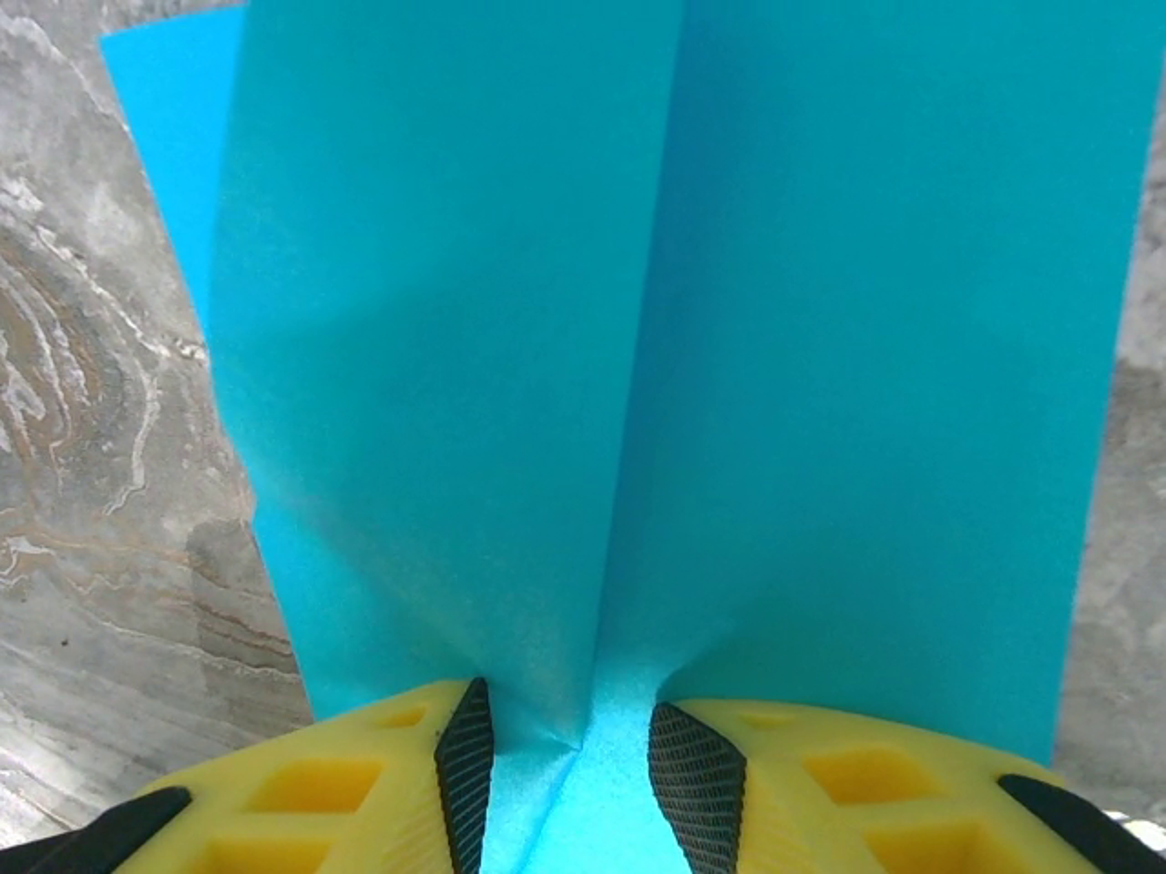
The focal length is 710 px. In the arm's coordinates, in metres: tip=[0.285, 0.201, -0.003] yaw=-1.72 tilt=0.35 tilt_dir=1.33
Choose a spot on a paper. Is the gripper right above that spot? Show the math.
Paper: pixel (868, 254)
Going straight down, the gripper lands at: (593, 707)
Gap right in the image ≈ 0.026 m
Gap up in the image ≈ 0.061 m
Image right, in the arm's axes = (cos(yaw), sin(yaw)) = (cos(-1.72), sin(-1.72)) = (-0.149, -0.989)
Image up, in the arm's axes = (-sin(yaw), cos(yaw)) = (0.989, -0.149)
Move = gap right * image right + gap up * image up = 0.026 * (-0.149, -0.989) + 0.061 * (0.989, -0.149) = (0.056, -0.035) m
Target = tip + move = (0.285, 0.201) + (0.056, -0.035) = (0.341, 0.166) m
Length of the move = sqrt(0.056^2 + (-0.035)^2) = 0.066 m
Lined up (within 0.02 m)? 0.066 >= 0.02, so no
